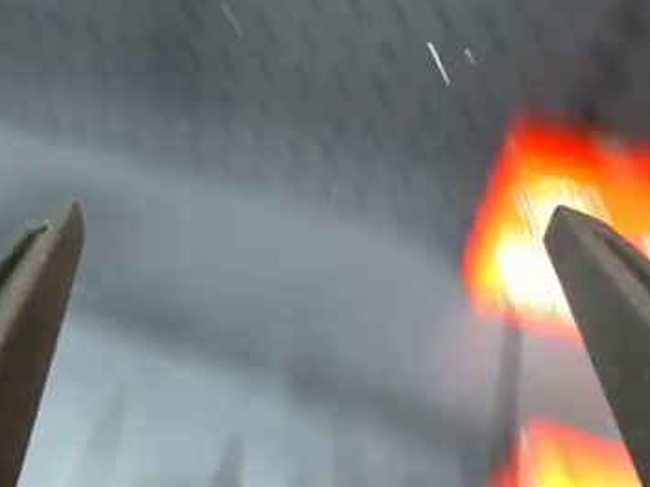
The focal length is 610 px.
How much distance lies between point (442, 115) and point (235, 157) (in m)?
0.154

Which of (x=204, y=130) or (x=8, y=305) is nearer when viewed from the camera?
(x=8, y=305)

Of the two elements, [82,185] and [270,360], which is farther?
[82,185]

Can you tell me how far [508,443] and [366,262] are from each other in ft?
0.475

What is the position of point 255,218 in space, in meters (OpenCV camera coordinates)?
(-0.050, -0.018, 0.433)

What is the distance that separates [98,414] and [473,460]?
191mm

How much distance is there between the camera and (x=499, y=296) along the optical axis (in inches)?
15.82

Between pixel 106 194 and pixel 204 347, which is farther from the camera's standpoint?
pixel 106 194

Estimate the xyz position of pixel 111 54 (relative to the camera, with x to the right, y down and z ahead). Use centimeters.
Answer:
(-15.6, -13.9, 43.0)

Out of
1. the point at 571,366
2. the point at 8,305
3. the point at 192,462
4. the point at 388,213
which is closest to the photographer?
the point at 8,305

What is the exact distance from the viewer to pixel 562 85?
0.389 metres

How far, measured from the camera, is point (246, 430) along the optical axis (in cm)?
30.4

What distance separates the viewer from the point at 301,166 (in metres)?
0.448

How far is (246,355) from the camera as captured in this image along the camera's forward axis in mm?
341

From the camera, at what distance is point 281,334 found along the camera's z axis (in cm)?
35.5

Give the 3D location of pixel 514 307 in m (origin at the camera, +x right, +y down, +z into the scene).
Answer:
(0.120, 0.041, 0.398)

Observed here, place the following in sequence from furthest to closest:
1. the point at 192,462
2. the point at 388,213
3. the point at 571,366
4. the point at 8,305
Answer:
the point at 388,213, the point at 571,366, the point at 192,462, the point at 8,305

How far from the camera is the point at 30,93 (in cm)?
46.0

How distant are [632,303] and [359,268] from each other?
30.9cm

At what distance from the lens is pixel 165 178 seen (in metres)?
0.454

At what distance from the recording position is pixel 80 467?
0.276 meters

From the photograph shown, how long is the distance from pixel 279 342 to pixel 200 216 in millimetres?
124

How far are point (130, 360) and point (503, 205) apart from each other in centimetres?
24.5
